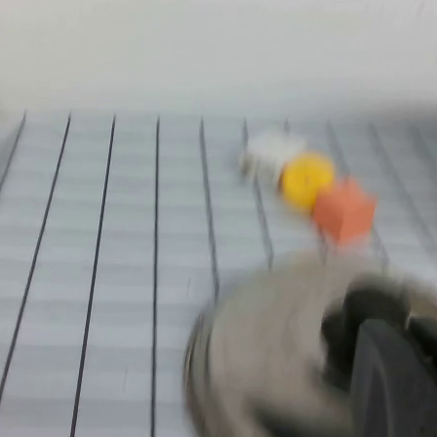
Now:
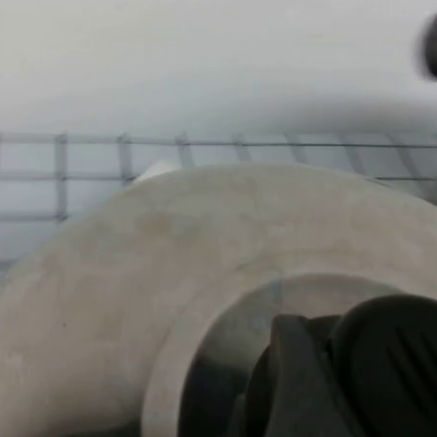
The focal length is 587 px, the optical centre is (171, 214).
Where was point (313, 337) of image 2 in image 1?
on the gripper
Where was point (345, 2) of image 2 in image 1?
[427, 16]
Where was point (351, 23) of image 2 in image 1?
[432, 32]
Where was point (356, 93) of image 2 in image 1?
out of view
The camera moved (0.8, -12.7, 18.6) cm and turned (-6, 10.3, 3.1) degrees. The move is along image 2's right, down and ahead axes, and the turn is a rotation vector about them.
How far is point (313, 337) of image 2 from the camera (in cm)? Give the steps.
In image 1: it moves with the camera, so can't triangulate
Depth ≈ 10.1 cm
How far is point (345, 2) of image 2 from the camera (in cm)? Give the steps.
In image 1: (427, 16)
Lens distortion: small
With the camera's turn undone = (427, 16) rotated by (6, -10.3, -3.1) degrees = (305, -52)
Shift in y = -52 − 2 = -54 px
Pixels from centre = -52 − 214 = -266 px
Depth = (focal length × move down − pixels from centre × move ahead) / shift = (587 × (-12.7) − (-266) × 18.6) / (-54) = (-7454.9 − (-4947.6)) / (-54) = -2507.3 / (-54) = 46.4 cm
